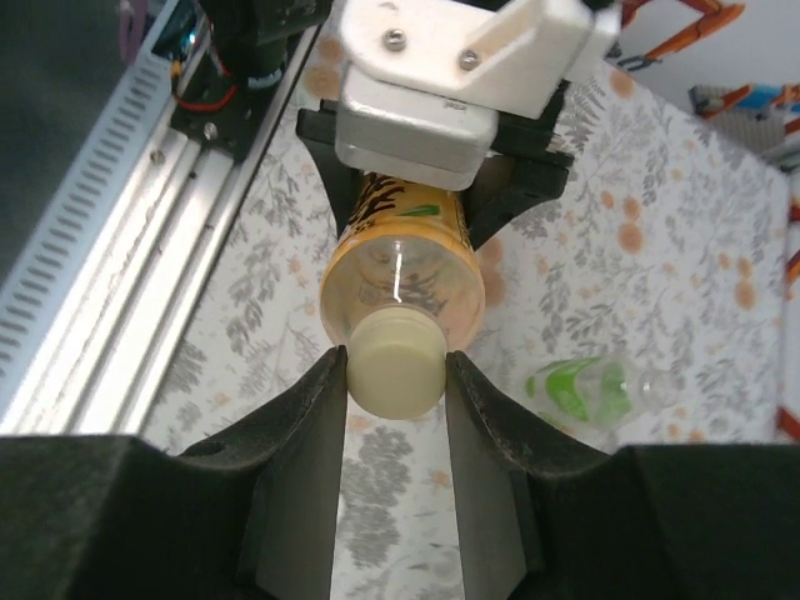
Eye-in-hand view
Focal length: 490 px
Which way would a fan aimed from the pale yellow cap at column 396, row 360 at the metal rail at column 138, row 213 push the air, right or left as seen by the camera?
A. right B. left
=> B
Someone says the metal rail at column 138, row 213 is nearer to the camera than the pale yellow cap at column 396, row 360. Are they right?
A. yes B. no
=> B
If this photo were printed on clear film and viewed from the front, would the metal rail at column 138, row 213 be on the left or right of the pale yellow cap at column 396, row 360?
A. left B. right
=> A
